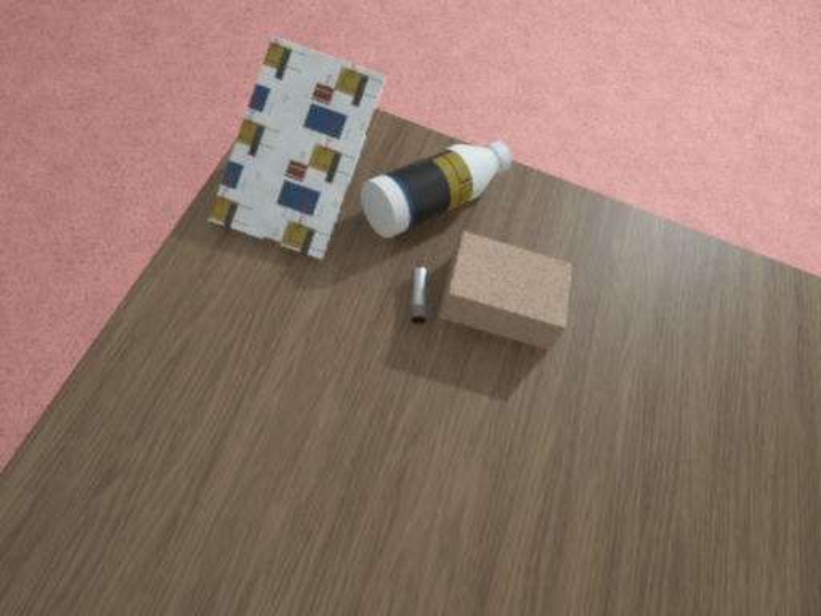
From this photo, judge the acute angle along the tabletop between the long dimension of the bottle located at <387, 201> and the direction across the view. 36°
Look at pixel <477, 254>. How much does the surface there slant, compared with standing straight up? 90°
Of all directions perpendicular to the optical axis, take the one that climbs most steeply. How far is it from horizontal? 34°
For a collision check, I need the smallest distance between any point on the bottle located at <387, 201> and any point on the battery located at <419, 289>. 1.4 inches
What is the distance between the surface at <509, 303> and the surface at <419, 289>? 3.0 inches
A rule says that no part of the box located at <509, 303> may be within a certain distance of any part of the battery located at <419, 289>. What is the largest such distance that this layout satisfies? 0.4 inches
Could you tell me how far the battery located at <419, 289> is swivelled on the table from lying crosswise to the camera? 89°
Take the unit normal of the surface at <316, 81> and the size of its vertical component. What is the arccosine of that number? 34°
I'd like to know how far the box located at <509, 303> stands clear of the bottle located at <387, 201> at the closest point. 1.3 inches
